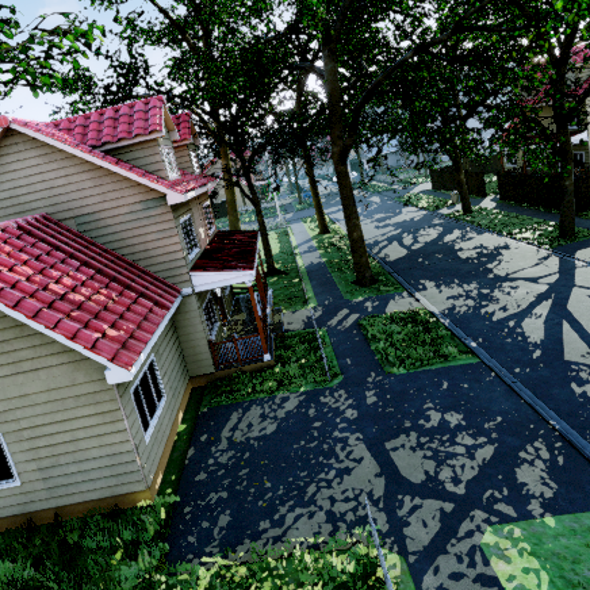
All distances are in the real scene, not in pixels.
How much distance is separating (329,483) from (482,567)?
3.08 meters

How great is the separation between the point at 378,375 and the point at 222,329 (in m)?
6.70

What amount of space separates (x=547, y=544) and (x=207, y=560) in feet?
18.6

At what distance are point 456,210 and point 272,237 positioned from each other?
15.2 metres

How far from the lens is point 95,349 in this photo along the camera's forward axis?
856cm

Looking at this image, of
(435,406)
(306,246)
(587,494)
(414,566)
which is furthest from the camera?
(306,246)

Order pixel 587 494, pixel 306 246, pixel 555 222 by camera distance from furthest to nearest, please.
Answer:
pixel 306 246 → pixel 555 222 → pixel 587 494

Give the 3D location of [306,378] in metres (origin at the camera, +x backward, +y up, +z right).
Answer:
(-13.95, -2.51, 0.29)

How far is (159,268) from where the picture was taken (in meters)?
13.4

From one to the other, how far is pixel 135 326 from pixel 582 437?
32.7 ft

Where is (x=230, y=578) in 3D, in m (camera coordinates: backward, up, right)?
(-7.96, -4.79, -1.15)

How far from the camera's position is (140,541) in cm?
933

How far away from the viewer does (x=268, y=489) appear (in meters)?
9.75

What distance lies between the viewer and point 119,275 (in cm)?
1182

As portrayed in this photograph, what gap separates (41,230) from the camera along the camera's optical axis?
11527 mm

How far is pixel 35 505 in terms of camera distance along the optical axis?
984 centimetres

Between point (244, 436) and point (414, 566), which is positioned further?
point (244, 436)

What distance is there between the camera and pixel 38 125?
1228 cm

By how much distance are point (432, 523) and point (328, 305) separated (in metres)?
12.0

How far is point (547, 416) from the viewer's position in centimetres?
1060

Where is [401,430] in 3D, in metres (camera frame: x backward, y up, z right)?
(-10.88, -3.13, 2.45)

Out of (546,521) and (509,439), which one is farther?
(509,439)
